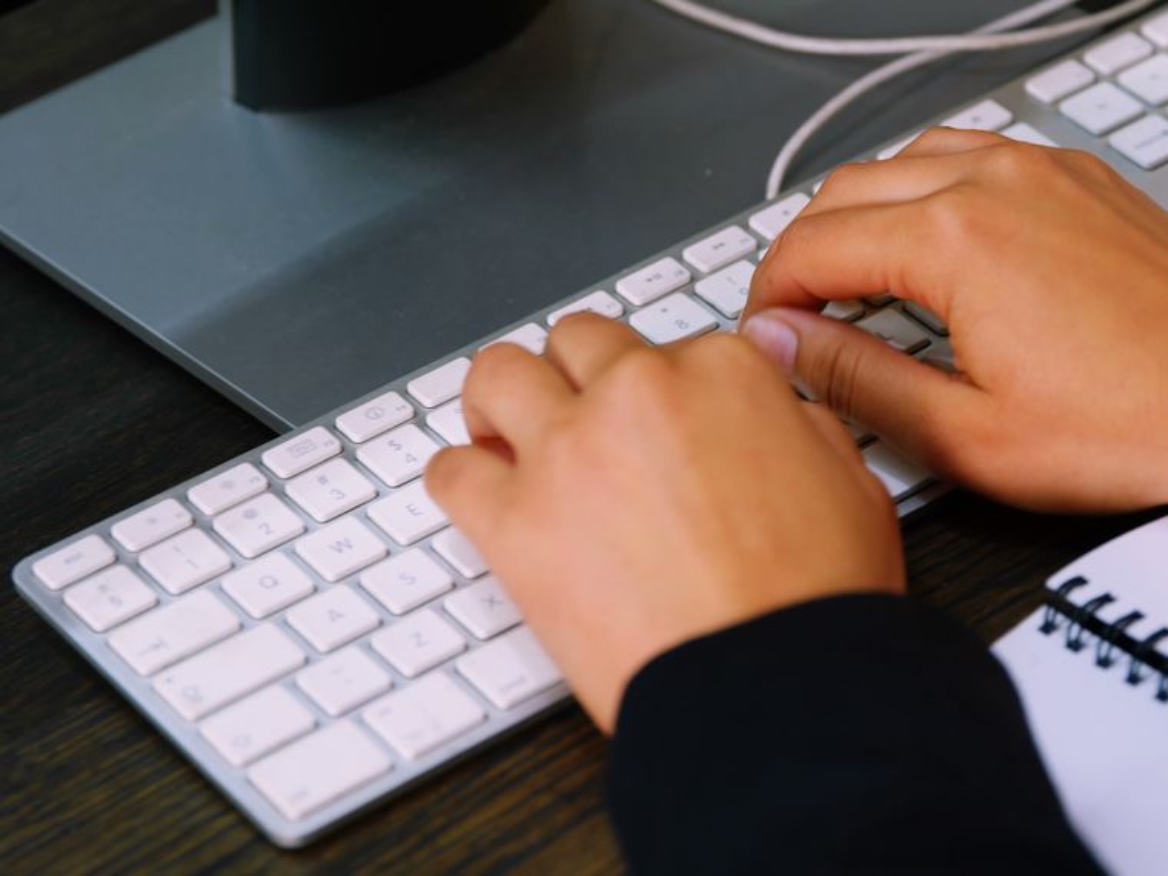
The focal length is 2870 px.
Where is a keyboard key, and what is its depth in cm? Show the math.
Position in the image: (228, 670)
Opposite edges: (163, 700), (294, 644)
Size in pixels = sqrt((294 - 163)^2 + (700 - 644)^2) = 142 px
True size ≈ 2.9 cm
Distance = focal length * true size / size in pixels = 2870 * 2.9 / 142 = 58.6 cm
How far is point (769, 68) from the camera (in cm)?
77.8
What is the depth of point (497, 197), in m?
0.728
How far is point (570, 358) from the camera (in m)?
0.615
